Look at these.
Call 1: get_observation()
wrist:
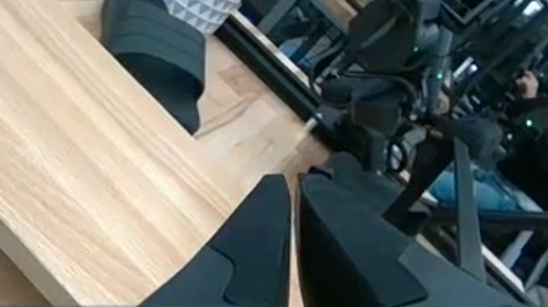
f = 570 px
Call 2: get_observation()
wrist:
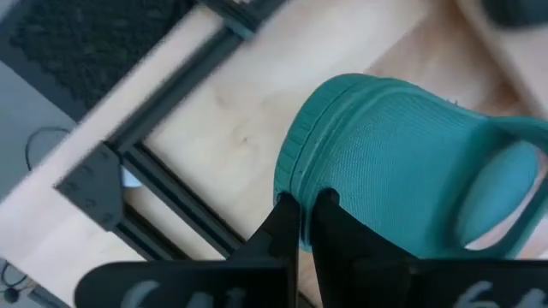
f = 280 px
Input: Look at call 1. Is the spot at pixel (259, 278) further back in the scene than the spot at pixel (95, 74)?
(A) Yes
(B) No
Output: B
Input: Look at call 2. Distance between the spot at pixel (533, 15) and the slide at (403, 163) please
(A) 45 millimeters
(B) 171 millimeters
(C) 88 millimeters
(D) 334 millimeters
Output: B
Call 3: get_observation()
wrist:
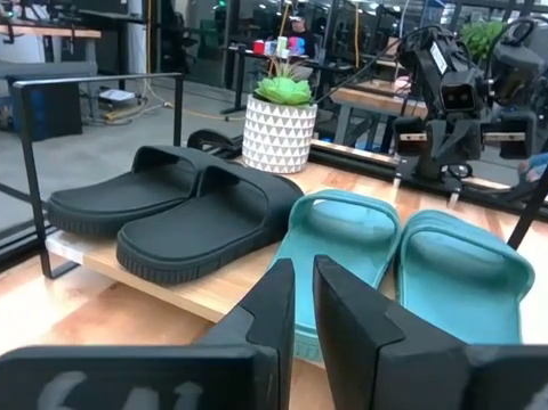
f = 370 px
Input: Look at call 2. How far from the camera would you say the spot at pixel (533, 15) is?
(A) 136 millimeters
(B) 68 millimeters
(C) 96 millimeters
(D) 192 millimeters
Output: D
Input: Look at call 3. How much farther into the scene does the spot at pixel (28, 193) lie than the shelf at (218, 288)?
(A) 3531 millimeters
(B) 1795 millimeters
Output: B
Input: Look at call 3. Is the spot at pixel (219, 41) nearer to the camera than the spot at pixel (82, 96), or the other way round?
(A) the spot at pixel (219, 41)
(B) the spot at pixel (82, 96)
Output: B
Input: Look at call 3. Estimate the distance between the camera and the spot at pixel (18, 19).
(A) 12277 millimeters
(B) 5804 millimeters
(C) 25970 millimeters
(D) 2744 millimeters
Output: D
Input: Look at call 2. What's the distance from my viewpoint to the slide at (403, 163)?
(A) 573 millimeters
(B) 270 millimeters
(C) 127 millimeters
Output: C
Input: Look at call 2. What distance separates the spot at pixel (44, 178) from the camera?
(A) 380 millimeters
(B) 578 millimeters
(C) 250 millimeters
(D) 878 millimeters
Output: C
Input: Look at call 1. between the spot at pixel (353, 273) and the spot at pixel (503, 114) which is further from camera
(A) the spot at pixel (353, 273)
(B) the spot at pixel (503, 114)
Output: B
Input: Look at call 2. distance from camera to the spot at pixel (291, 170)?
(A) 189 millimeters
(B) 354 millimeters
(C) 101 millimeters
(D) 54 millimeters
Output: C
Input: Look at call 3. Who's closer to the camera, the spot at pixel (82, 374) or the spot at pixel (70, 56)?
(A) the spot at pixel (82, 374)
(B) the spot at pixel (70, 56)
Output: A
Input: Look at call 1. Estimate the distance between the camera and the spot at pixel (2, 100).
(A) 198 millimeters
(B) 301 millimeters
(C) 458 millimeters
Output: B
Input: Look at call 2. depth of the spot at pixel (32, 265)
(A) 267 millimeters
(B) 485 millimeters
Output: A
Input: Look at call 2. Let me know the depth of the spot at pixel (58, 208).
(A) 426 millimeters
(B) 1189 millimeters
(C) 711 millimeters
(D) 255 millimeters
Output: D
